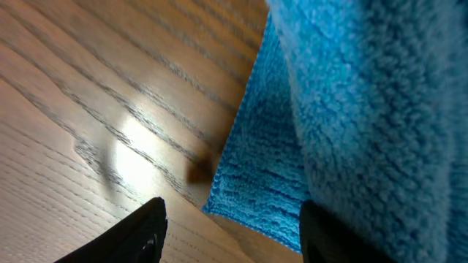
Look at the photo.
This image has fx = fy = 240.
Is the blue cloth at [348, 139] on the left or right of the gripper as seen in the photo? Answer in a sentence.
The blue cloth lies to the gripper's right.
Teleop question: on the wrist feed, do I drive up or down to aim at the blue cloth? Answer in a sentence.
To aim directly at the blue cloth, the end effector must shift, in its own camera frame, up.
